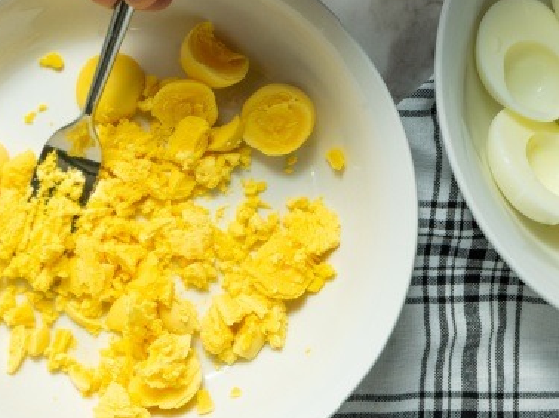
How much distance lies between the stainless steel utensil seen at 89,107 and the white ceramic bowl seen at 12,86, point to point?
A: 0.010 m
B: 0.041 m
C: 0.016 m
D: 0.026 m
B
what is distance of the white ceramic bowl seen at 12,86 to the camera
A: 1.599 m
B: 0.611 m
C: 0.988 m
B
